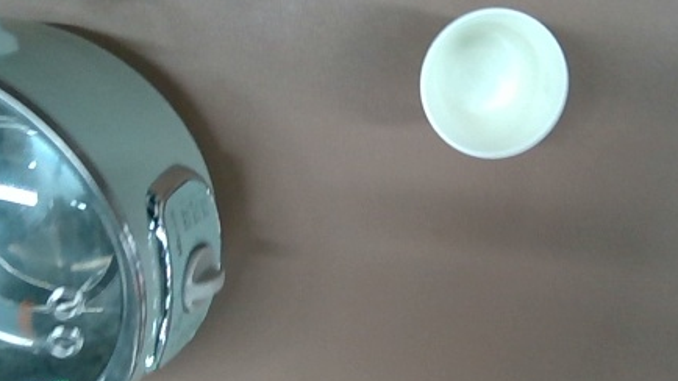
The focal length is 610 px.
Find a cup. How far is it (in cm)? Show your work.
Location: (494, 77)
Edges: (494, 8), (494, 158)
Size in pixels = 158 − 8 = 150 px
Physical size ≈ 7.7 cm
Depth = focal length × physical size / size in pixels = 610 × 7.7 / 150 = 31.3 cm
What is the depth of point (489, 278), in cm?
44.3
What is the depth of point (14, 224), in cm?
37.8
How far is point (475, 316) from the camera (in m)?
0.453
